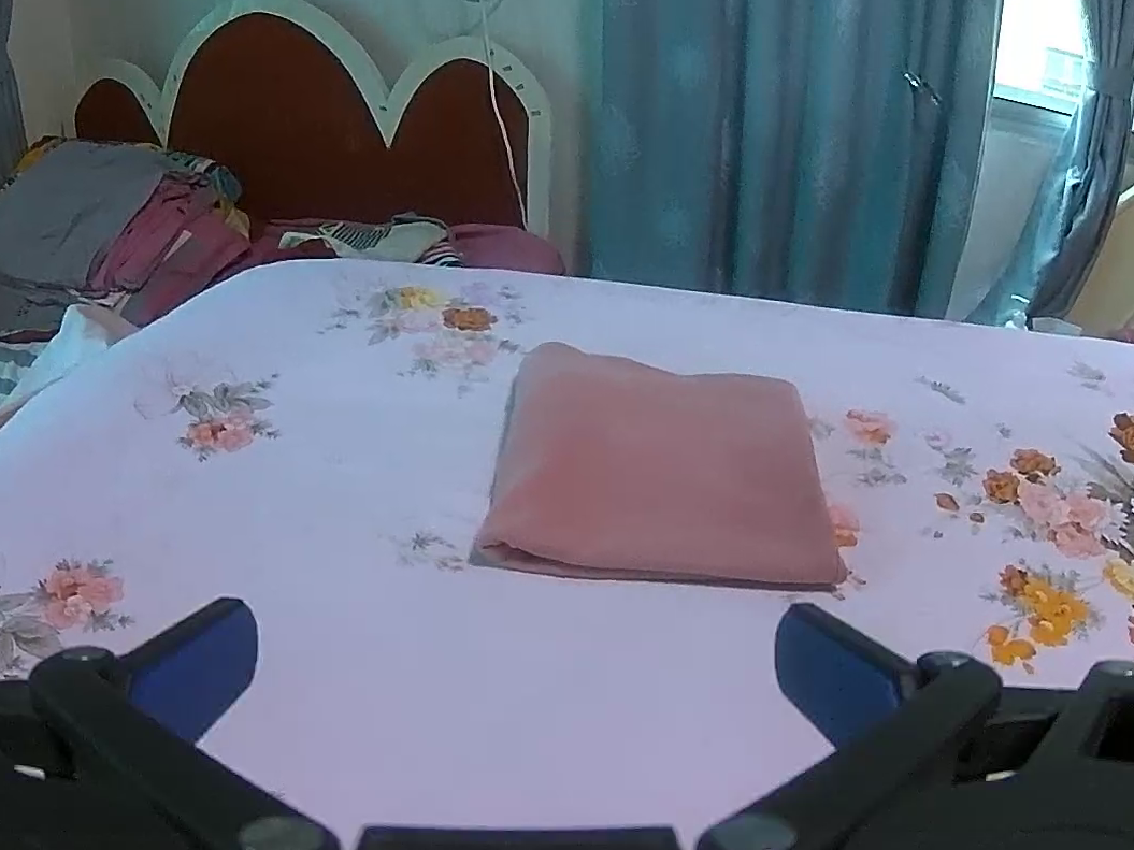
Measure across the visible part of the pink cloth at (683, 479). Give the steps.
True span ≈ 26.7 cm
Endpoints: (498, 450), (827, 503)
Span in pixels = sqrt((827 - 498)^2 + (503 - 450)^2) = 333 px
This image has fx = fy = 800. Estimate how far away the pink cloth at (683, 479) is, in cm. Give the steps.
Depth = focal length * true span / span in pixels = 800 * 26.7 / 333 = 64.1 cm
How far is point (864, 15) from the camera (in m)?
1.424
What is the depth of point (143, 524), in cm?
57.2
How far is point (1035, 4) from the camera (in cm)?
133.1
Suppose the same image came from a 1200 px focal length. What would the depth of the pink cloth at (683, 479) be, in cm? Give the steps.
Depth = focal length * true span / span in pixels = 1200 * 26.7 / 333 = 96.2 cm
